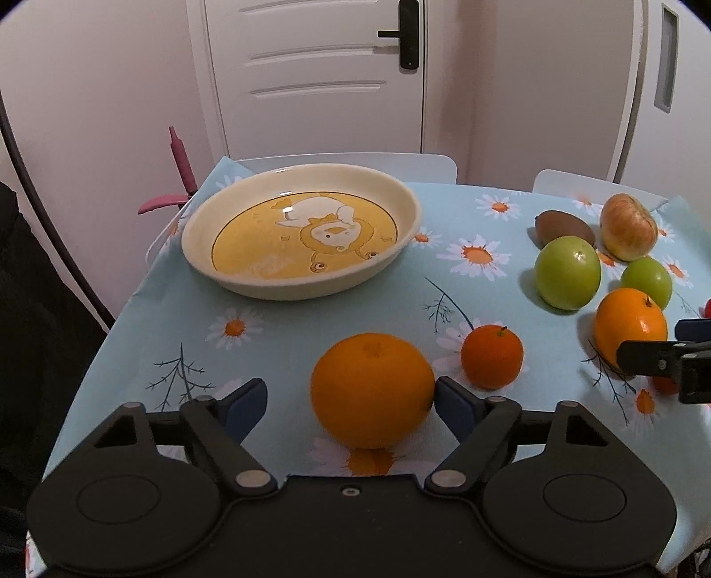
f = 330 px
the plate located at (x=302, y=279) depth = 7.7 in.
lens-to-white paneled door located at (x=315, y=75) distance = 37.2 in.
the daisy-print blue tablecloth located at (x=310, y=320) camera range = 8.7 in.
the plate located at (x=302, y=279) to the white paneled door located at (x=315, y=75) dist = 43.2 in.
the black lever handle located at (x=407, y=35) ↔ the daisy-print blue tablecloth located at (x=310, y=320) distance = 43.4 in.
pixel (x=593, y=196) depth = 13.5 in.
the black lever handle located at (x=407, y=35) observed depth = 31.7 in.
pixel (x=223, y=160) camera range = 12.9 in.
